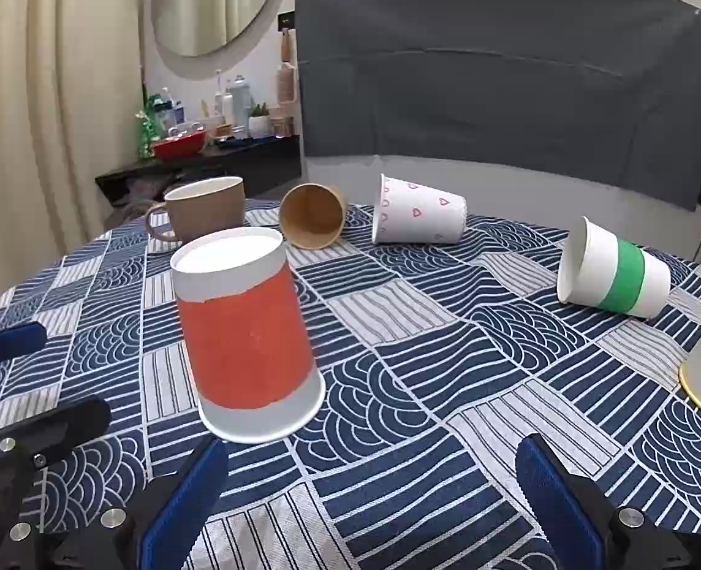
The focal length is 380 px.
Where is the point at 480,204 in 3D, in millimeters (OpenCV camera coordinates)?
(347, -225, 964)

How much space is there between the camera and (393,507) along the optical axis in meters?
0.14

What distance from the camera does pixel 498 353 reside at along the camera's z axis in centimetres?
22.6

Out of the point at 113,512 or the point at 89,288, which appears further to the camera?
the point at 89,288

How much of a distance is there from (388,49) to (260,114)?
438 millimetres

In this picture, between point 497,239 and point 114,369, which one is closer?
point 114,369

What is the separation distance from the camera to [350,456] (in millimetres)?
164

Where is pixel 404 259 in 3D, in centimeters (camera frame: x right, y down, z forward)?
(5.1, -2.5, 36.0)

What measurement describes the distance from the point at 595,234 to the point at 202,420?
298mm

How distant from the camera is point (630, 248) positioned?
24.0 centimetres

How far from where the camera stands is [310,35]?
0.93m

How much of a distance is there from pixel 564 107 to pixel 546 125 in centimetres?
7.1

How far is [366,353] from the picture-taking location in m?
0.23

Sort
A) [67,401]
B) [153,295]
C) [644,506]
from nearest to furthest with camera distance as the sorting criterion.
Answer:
[644,506]
[67,401]
[153,295]

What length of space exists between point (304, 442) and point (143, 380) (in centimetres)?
12.3

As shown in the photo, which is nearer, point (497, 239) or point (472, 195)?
point (497, 239)

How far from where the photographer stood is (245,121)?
3.565 feet

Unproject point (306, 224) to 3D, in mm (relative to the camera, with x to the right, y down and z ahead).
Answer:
(-49, -69, 418)

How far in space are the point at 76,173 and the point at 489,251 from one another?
1.25m

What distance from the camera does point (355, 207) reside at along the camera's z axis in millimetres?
528

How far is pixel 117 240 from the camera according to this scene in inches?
20.16

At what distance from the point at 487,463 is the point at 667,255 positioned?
0.43 m

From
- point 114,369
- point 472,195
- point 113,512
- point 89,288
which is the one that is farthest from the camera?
point 472,195
